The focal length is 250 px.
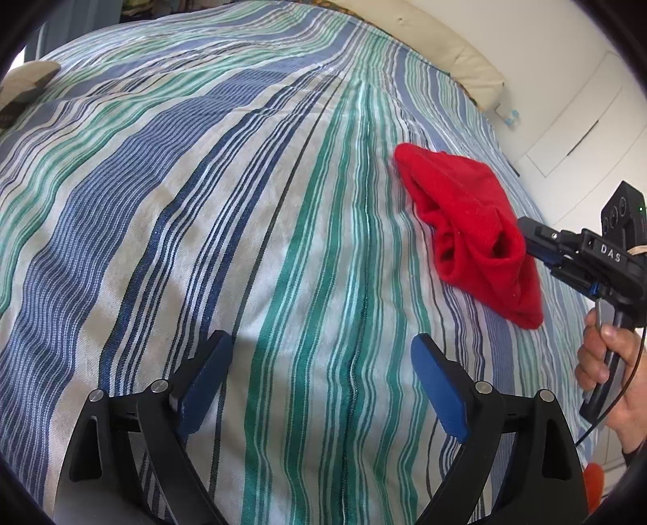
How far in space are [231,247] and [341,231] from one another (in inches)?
2.86

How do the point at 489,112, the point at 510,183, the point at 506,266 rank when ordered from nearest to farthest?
the point at 506,266 < the point at 510,183 < the point at 489,112

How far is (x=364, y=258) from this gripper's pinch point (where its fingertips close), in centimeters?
5.7

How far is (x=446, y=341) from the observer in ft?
0.484

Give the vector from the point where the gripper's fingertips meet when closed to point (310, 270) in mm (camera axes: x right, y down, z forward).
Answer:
(-3, -32, 5)

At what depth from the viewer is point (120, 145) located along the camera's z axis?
122mm

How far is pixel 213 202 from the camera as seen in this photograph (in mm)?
133

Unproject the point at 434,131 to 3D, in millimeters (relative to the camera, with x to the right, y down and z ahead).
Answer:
(263, -299, 454)

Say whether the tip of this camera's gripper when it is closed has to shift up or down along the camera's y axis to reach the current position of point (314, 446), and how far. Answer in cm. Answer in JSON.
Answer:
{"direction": "down", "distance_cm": 4.8}

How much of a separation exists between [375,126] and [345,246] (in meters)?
0.237

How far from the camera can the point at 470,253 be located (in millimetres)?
171

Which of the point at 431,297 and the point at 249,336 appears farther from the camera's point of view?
the point at 431,297

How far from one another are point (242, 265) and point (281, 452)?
0.092 meters

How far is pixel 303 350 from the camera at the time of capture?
0.370ft

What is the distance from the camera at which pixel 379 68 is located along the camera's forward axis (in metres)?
0.807

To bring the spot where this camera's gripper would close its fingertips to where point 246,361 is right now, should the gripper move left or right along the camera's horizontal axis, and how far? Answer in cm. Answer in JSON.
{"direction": "left", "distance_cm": 3.1}

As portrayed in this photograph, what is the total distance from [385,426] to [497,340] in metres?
0.142

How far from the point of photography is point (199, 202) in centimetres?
12.9

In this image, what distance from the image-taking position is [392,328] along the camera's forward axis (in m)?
0.141

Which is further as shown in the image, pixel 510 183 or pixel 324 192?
pixel 510 183

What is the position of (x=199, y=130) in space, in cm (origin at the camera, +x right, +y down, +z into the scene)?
(-9.2, -10.5, 15.8)

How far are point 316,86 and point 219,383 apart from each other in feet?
1.262

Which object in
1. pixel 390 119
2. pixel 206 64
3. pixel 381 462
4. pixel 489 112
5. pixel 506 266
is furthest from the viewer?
pixel 489 112

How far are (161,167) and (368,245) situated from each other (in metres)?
0.149

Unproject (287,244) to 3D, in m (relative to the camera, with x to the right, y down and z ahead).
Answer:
(-0.017, -0.011, 0.139)

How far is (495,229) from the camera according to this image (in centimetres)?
15.0

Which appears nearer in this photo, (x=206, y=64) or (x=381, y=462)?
(x=381, y=462)
